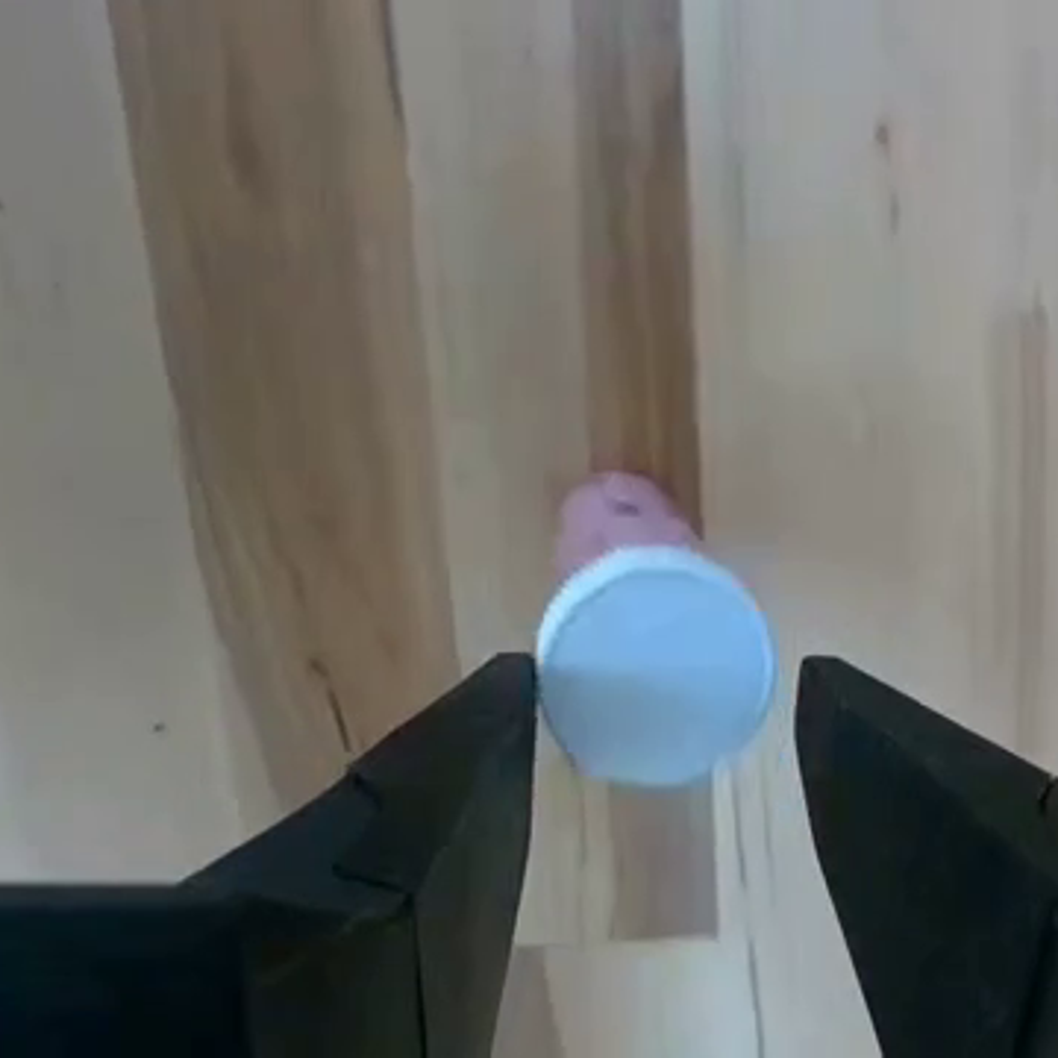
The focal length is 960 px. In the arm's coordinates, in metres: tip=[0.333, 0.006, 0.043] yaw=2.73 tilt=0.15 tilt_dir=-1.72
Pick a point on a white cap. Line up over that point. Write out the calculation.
White cap: at (653, 668)
Going straight down, the gripper lands at: (684, 702)
Offset right in the picture ≈ -0.003 m
Offset up in the picture ≈ 0.005 m
Picture right, in the arm's axes = (cos(yaw), sin(yaw)) = (cos(2.73), sin(2.73)) = (-0.916, 0.400)
Picture up, in the arm's axes = (-sin(yaw), cos(yaw)) = (-0.400, -0.916)
Move = offset right × picture right + offset up × picture up = -0.003 × (-0.916, 0.400) + 0.005 × (-0.400, -0.916) = (0.001, -0.006) m
Goal = tip + move = (0.333, 0.006) + (0.001, -0.006) = (0.334, 0.000) m
Distance to move = √(0.001² + (-0.006)²) = 0.006 m
Lined up before moving (within 0.02 m)? 0.006 < 0.02, so yes
